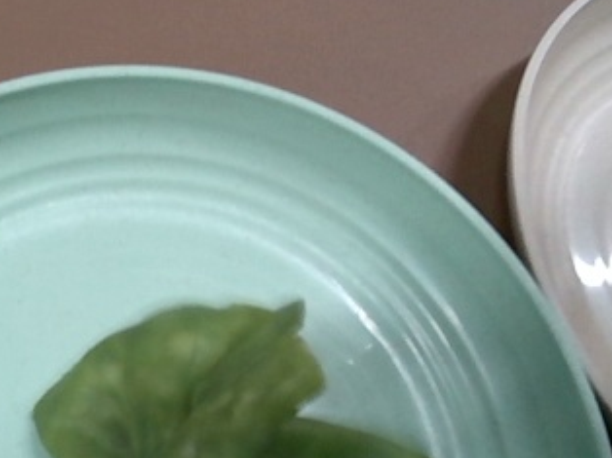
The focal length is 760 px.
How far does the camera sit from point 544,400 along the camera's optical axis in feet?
0.57

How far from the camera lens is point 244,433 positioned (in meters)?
0.15

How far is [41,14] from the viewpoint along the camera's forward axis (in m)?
0.22

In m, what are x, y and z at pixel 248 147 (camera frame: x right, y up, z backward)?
(-0.015, 0.021, -0.195)

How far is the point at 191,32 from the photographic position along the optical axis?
0.748 ft

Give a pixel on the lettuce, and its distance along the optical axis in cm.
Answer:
[209, 437], 14.3 cm

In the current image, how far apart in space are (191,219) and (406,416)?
7.1 cm

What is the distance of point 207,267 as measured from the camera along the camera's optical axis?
0.615ft

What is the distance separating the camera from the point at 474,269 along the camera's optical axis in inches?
7.30

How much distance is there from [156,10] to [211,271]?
8.9cm

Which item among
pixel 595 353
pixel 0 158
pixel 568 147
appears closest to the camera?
pixel 0 158

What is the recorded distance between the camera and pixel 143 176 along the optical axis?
0.623ft

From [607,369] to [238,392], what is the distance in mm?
105

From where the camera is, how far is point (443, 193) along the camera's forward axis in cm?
18.7

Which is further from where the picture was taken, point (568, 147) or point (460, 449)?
point (568, 147)

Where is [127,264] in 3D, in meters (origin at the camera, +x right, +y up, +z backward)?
(-0.044, -0.009, -0.182)

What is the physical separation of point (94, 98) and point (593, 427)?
136 mm

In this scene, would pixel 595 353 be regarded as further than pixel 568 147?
No
